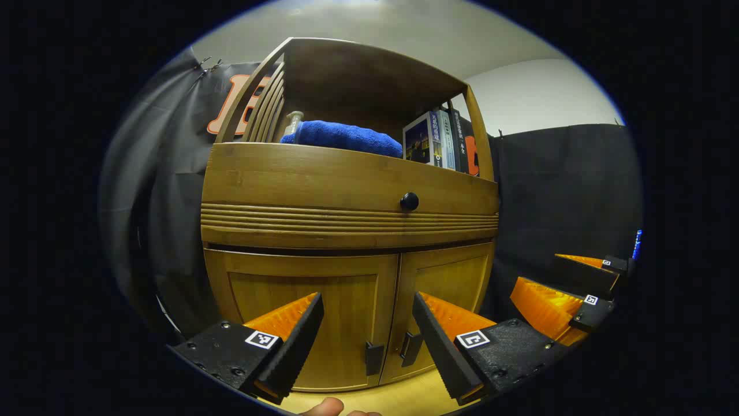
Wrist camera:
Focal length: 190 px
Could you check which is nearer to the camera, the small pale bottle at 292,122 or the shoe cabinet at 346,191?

The shoe cabinet is in front.

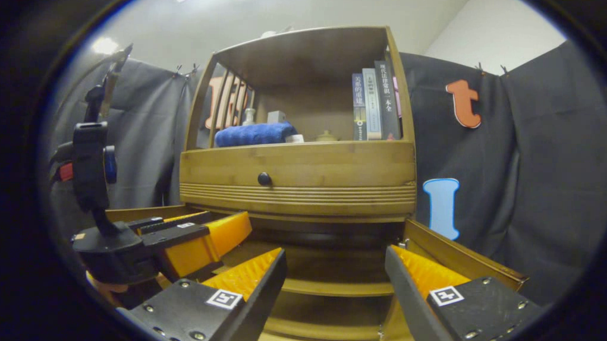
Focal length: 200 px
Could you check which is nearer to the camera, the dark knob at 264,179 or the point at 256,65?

The dark knob at 264,179 is in front.

